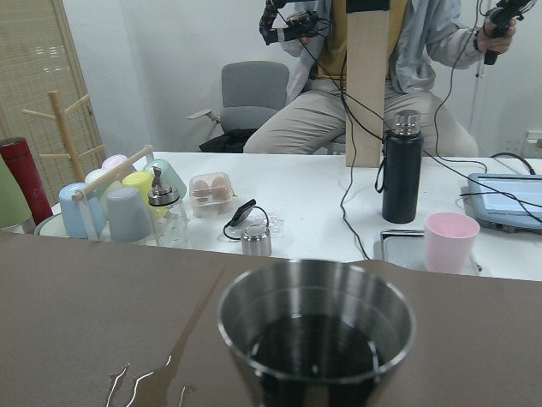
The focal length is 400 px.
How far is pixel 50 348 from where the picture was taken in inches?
18.10

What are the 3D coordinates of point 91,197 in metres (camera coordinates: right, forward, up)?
(-0.320, 0.710, 0.011)

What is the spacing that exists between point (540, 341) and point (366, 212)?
50.0 cm

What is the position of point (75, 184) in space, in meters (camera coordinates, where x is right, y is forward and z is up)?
(-0.358, 0.731, 0.035)

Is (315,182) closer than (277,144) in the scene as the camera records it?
Yes

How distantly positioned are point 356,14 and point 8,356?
93.5 centimetres

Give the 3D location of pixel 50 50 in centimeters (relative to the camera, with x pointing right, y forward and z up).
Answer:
(-93.5, 168.5, 64.6)

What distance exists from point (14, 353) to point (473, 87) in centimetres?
233.7

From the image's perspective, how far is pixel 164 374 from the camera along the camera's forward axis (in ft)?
1.361

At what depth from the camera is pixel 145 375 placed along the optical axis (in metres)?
0.416

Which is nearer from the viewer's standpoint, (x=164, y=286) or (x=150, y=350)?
(x=150, y=350)

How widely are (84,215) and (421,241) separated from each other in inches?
23.59

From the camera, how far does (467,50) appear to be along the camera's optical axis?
3.948ft

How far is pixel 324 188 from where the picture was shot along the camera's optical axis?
3.325ft

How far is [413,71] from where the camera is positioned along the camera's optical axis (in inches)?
53.50

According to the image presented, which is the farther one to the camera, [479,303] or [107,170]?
[107,170]

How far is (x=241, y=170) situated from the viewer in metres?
1.163

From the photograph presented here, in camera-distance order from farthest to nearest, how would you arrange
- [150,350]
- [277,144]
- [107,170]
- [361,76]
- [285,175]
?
1. [277,144]
2. [285,175]
3. [361,76]
4. [107,170]
5. [150,350]

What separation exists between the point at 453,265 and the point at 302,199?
1.443ft

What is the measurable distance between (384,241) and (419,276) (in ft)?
0.675

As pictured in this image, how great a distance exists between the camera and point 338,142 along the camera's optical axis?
4.713ft

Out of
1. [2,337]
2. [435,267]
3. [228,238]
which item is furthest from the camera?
[228,238]

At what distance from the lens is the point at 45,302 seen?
0.534 meters
